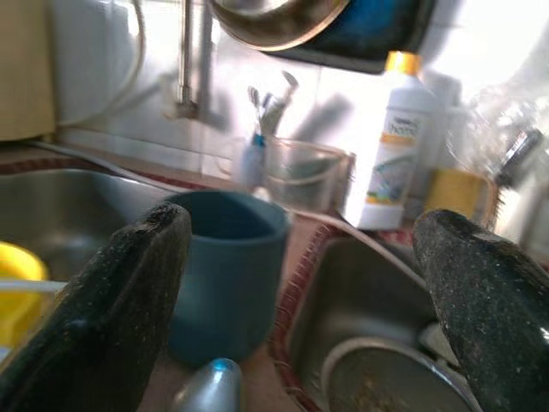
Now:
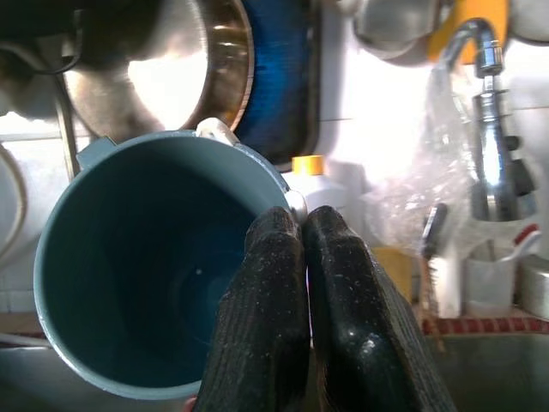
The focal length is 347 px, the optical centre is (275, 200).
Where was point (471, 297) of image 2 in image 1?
[534, 239]
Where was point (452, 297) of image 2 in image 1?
[512, 234]
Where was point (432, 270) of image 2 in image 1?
[500, 203]
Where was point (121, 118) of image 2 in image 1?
out of view
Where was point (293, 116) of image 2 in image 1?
[402, 10]
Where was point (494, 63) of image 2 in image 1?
out of view
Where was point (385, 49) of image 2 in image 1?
out of view
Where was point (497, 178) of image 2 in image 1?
out of view
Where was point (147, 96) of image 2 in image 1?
out of view
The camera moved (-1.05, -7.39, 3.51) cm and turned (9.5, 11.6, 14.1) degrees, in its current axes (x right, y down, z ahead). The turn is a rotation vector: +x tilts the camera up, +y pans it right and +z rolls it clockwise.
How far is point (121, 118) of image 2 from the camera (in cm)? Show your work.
In image 1: out of view, so can't triangulate
Depth by eye ≈ 44.0 cm
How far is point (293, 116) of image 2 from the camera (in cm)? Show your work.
In image 1: (402, 10)
Lens distortion: small
With the camera's turn undone = (402, 10) rotated by (-9.5, -11.6, -14.1) degrees = (284, 70)
Parallax in y = 70 - 116 = -46 px
Pixels from centre = 70 - 200 = -130 px
Depth = (focal length · move down - pixels from centre · move ahead) / parallax = (347 · (-7.39) - (-130) · 3.51) / (-46) = (-2564.33 - (-456.3)) / (-46) = -2108.03 / (-46) = 45.8 cm
